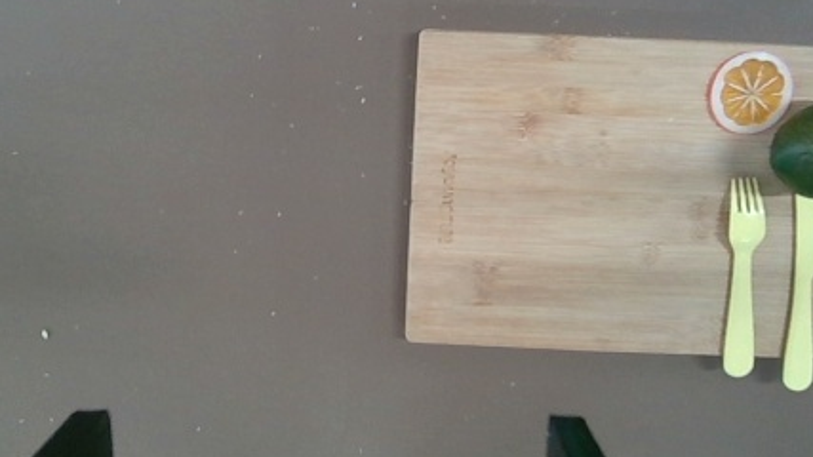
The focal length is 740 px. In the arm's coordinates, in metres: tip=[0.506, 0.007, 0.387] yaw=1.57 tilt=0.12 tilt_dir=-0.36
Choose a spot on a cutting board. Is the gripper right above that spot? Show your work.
Cutting board: at (574, 170)
Going straight down, the gripper lands at: (387, 128)
Gap right in the picture ≈ 0.135 m
Gap up in the picture ≈ -0.028 m
Picture right, in the arm's axes = (cos(yaw), sin(yaw)) = (cos(1.57), sin(1.57)) = (0.001, 1.000)
Picture up, in the arm's axes = (-sin(yaw), cos(yaw)) = (-1.000, 0.001)
Move = gap right × picture right + gap up × picture up = 0.135 × (0.001, 1.000) + (-0.028) × (-1.000, 0.001) = (0.028, 0.135) m
New position = tip + move = (0.506, 0.007) + (0.028, 0.135) = (0.534, 0.142) m
Length of the move = √(0.028² + 0.135²) = 0.138 m
Lined up (within 0.02 m)? 0.138 ≥ 0.02, so no
